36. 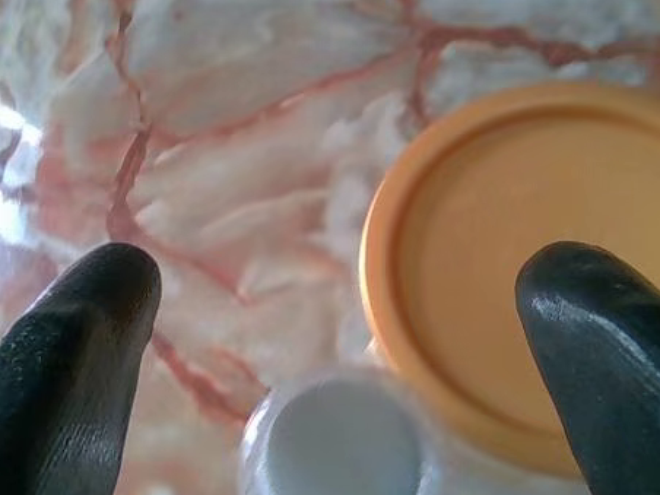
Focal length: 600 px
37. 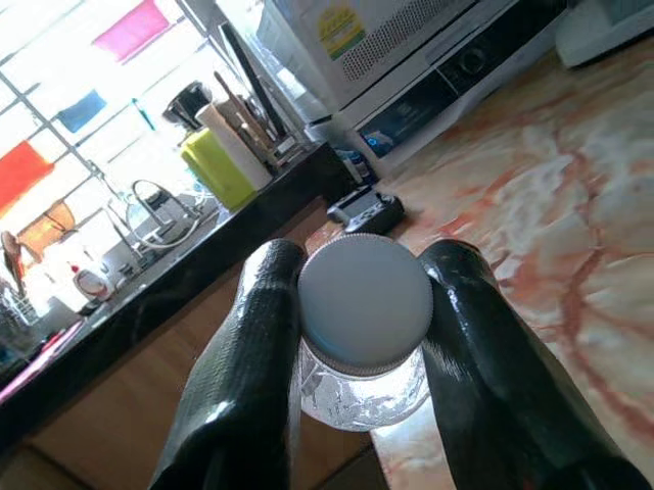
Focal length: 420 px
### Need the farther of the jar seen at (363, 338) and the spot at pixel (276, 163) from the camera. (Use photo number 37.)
The spot at pixel (276, 163).

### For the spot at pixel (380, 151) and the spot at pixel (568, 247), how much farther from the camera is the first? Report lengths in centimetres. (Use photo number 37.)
56.2 centimetres.

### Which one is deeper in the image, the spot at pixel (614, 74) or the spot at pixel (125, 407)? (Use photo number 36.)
The spot at pixel (614, 74).

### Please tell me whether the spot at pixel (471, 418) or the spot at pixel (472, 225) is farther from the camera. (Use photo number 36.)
The spot at pixel (472, 225).

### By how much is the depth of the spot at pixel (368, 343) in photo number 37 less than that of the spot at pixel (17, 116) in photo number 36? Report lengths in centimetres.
24.0 centimetres.

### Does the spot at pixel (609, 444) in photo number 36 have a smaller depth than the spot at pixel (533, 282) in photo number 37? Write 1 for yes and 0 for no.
1

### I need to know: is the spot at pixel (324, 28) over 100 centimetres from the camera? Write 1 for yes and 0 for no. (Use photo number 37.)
0

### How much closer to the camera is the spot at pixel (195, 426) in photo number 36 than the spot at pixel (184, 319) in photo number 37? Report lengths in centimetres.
78.1 centimetres.

